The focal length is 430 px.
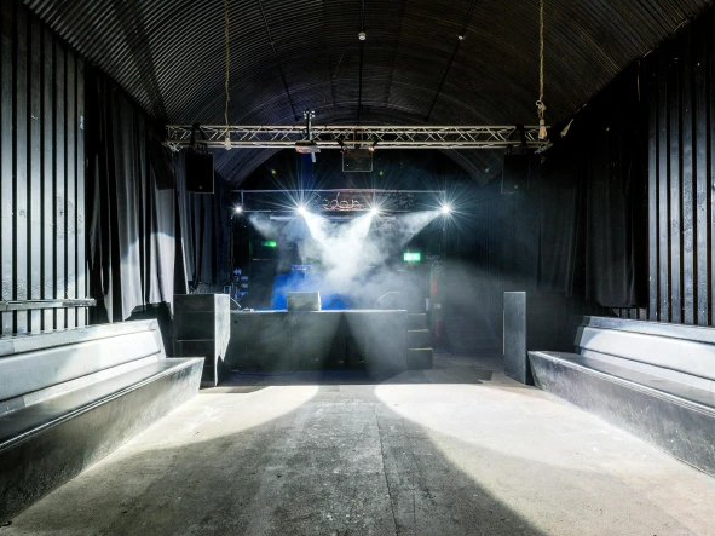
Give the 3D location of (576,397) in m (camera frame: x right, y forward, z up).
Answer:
(2.55, 4.98, -1.52)

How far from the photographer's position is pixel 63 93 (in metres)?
4.77

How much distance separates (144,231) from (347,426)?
4.30 m

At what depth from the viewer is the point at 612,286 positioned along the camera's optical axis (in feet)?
18.8

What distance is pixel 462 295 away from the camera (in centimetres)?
1362

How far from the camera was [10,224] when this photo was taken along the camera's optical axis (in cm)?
391

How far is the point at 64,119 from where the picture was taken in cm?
479

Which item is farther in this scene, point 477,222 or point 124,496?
point 477,222

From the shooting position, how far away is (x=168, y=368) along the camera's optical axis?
479 cm

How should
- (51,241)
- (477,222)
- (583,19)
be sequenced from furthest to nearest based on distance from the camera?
(477,222), (583,19), (51,241)

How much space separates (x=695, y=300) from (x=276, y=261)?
11535 millimetres

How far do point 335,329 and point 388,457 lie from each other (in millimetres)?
4136

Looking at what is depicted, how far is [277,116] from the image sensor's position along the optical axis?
33.6 feet

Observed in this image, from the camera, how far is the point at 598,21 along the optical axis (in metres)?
5.74

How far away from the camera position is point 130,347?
4.87 metres

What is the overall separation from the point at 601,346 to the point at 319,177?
10027 mm

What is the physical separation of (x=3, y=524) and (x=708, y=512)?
166 inches

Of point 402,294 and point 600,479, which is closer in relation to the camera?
point 600,479

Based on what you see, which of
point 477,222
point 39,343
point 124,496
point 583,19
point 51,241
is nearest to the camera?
point 124,496

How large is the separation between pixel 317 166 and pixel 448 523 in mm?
12183

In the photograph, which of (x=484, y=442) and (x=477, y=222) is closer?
(x=484, y=442)

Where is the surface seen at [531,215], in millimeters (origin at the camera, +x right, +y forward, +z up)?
(3482, 8642, 1027)

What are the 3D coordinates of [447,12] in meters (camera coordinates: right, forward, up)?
(1.45, 7.08, 4.13)
